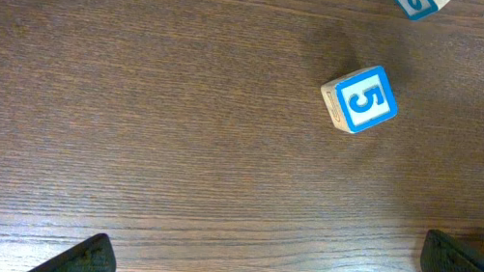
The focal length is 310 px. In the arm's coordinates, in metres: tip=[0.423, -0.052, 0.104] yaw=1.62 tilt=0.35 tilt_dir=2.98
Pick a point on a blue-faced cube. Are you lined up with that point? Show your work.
Blue-faced cube: pixel (358, 97)
Going straight down, the gripper lands at: (255, 171)
Error right in the image: about 0.055 m
Error up in the image: about 0.048 m
Image right, in the arm's axes = (cos(yaw), sin(yaw)) = (cos(1.62), sin(1.62)) = (-0.049, 0.999)
Image up, in the arm's axes = (-sin(yaw), cos(yaw)) = (-0.999, -0.049)
Move = error right * image right + error up * image up = 0.055 * (-0.049, 0.999) + 0.048 * (-0.999, -0.049) = (-0.051, 0.053) m
New position = tip + move = (0.423, -0.052) + (-0.051, 0.053) = (0.372, 0.001) m
Length of the move = sqrt((-0.051)^2 + 0.053^2) = 0.074 m
Lined up (within 0.02 m)? 0.074 >= 0.02, so no
